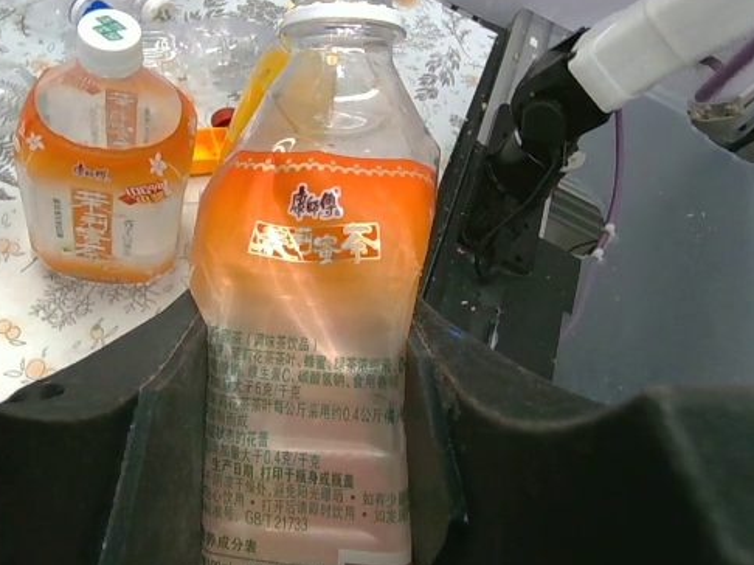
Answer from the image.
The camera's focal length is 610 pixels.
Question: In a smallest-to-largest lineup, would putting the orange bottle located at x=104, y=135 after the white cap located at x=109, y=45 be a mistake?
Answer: no

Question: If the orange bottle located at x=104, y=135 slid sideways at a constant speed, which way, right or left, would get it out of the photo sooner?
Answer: left

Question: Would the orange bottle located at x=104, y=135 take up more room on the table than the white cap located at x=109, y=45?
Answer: yes

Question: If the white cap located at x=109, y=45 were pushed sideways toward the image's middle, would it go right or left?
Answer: right

